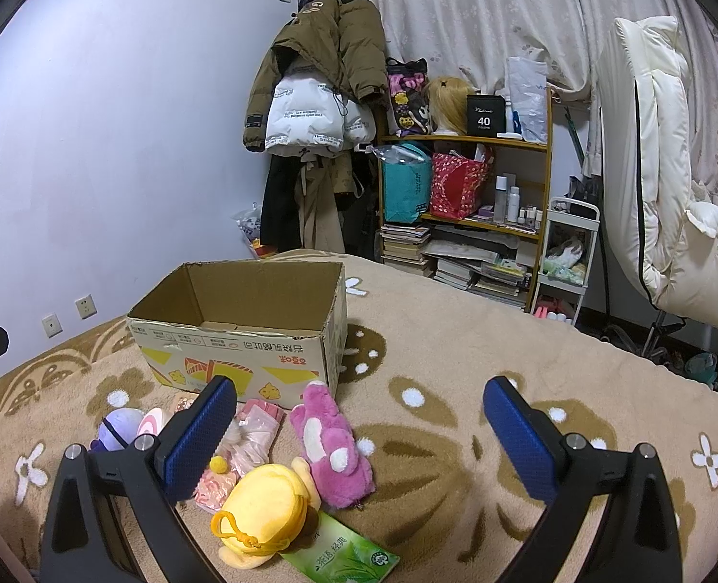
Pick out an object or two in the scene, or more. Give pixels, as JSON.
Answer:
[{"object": "empty box", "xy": [238, 328]}]

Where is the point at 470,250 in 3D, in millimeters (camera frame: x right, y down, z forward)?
(441, -161, 1113)

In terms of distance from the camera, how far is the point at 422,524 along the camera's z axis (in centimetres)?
18.4

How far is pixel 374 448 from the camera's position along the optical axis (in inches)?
10.12

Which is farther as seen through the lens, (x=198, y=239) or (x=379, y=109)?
(x=198, y=239)

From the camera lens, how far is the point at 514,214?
1005 mm

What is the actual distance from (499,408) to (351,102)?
1.13 m

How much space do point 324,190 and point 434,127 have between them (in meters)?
0.54

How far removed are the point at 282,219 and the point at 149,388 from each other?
40.37 inches

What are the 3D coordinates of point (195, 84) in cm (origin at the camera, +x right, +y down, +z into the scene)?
(-72.4, -91.7, 93.0)

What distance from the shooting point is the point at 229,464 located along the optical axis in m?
0.21

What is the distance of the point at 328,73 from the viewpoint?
0.83m

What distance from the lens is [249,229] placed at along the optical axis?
4.226 ft

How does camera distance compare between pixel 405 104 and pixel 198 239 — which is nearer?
pixel 405 104

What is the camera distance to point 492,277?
3.531 feet

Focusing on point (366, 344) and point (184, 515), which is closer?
point (184, 515)

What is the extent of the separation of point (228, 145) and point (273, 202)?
15.14 inches

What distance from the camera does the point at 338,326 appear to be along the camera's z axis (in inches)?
12.54
